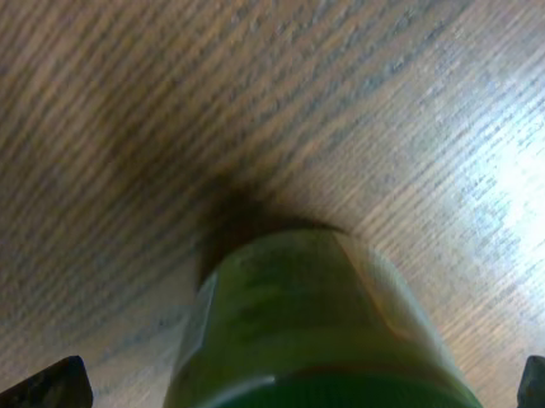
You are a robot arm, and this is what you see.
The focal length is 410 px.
How far off are the gripper fingertips from the green-lidded jar located at (316, 374), in cm? Round it. Answer: 4 centimeters
